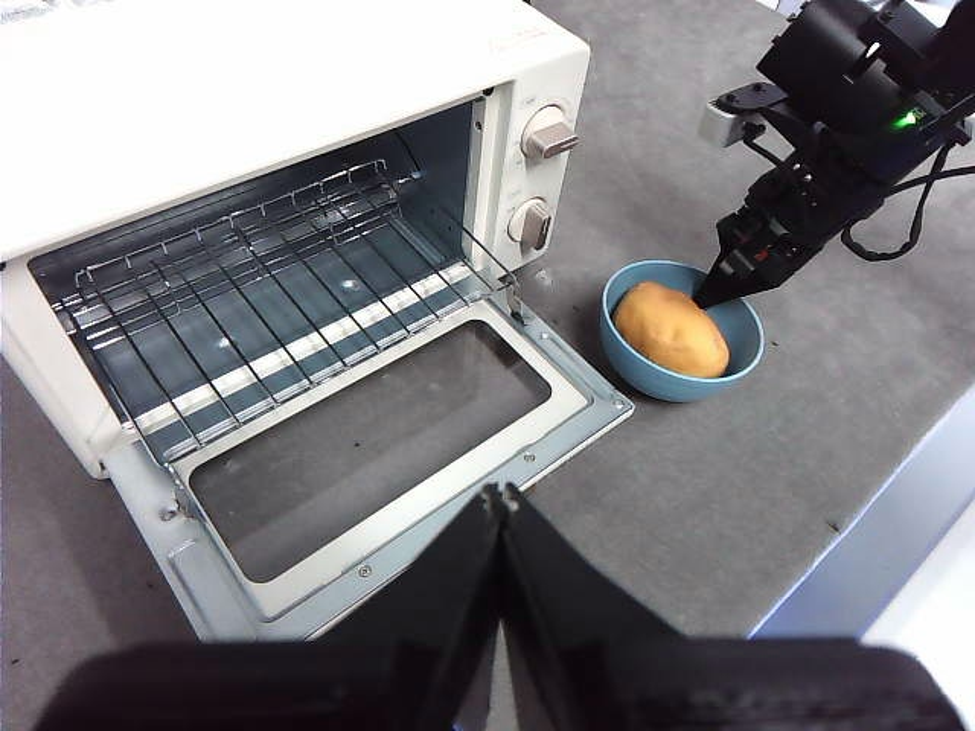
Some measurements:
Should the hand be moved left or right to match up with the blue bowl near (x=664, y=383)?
Right.
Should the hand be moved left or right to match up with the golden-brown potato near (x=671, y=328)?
Right.
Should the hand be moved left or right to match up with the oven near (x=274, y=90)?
Left.
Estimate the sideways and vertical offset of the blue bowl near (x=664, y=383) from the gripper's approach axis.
116 mm right, 111 mm down.
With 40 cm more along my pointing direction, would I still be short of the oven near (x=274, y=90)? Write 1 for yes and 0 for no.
0
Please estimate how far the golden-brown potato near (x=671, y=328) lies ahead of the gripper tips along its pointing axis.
390 mm.
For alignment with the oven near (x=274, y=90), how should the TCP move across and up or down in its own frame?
119 mm left, 79 mm up.
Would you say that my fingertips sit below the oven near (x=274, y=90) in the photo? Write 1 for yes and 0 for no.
1.
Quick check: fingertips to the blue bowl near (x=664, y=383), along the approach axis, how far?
349 mm.
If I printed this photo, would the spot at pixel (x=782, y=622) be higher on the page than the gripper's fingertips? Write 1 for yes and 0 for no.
0.
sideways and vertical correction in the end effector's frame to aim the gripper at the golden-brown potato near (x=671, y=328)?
128 mm right, 84 mm down.
